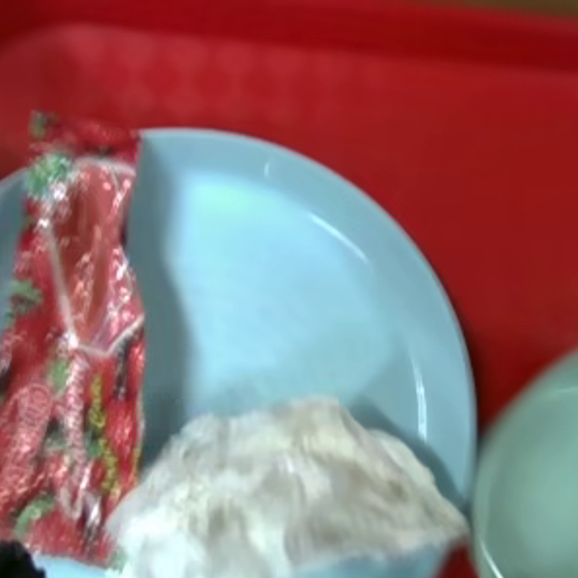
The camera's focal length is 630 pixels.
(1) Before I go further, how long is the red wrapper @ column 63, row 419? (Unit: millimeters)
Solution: Approx. 135mm
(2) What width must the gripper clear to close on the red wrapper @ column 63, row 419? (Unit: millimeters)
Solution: Approx. 43mm
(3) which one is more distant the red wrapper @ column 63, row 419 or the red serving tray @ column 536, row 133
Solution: The red serving tray
